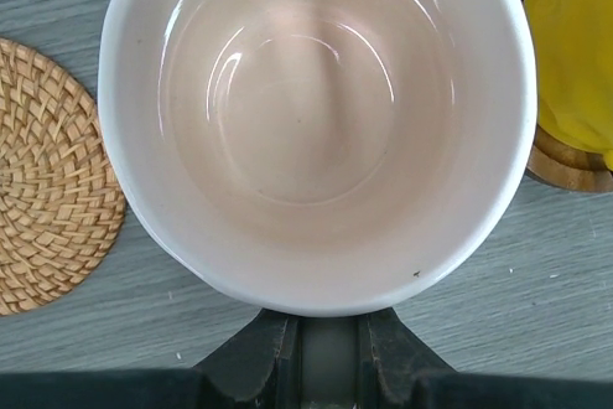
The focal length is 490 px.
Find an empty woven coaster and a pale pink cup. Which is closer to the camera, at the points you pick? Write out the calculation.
Empty woven coaster: pixel (10, 172), depth ≈ 18.5 cm
Pale pink cup: pixel (317, 109), depth ≈ 13.0 cm
Comparison: 13.0 < 18.5
Closer: pale pink cup
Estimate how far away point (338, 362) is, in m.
0.105
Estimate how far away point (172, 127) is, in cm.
10.9
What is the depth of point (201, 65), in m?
0.115
